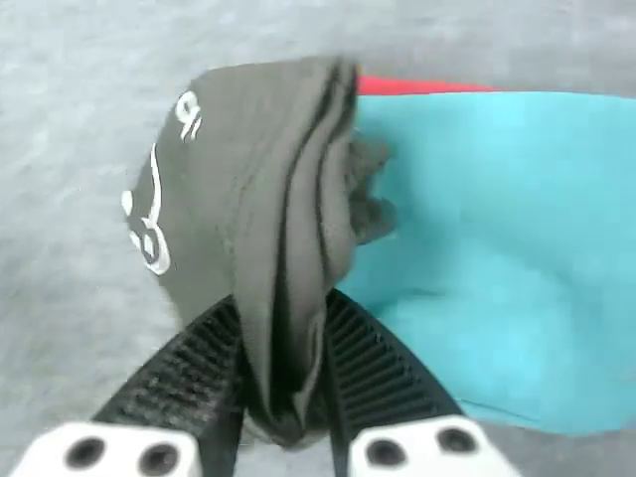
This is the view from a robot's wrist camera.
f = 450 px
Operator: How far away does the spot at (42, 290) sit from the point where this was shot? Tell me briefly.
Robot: From the viewpoint of this photo, the spot at (42, 290) is 0.260 meters away.
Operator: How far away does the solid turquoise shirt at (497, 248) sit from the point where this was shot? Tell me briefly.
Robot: From the viewpoint of this photo, the solid turquoise shirt at (497, 248) is 0.202 meters away.
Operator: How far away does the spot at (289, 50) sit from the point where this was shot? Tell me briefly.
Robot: From the viewpoint of this photo, the spot at (289, 50) is 0.258 meters away.
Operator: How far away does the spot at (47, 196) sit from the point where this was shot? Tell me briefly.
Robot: From the viewpoint of this photo, the spot at (47, 196) is 0.262 meters away.
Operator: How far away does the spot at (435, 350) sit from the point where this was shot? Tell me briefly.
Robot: From the viewpoint of this photo, the spot at (435, 350) is 0.199 meters away.
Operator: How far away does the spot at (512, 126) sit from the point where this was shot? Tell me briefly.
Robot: From the viewpoint of this photo, the spot at (512, 126) is 0.198 meters away.
